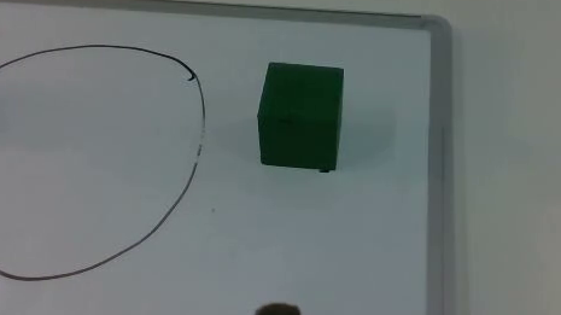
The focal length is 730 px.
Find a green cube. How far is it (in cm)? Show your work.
Pixel: (299, 116)
Edge pixels: (294, 167), (304, 66)
Size in the image = √((304 - 294)² + (167 - 66)²) = 101 px
Actual size ≈ 6.6 cm
Distance from the camera = focal length · actual size / size in the image = 730 · 6.6 / 101 = 47.7 cm
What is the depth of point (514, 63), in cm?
56.2
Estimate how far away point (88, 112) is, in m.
0.520
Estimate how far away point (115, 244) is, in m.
0.446
